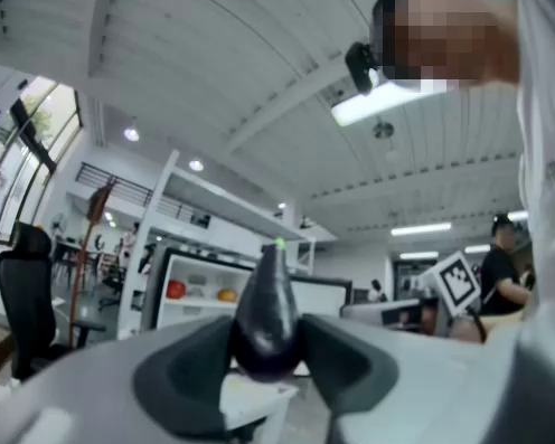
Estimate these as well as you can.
shallower of the point at (353, 249) and the point at (156, 105): point at (156, 105)
shallower of the point at (129, 160) and the point at (270, 228): point at (270, 228)
shallower of the point at (157, 95) and the point at (381, 141): point at (157, 95)
the point at (172, 95) z distance from camera (m): 1.40
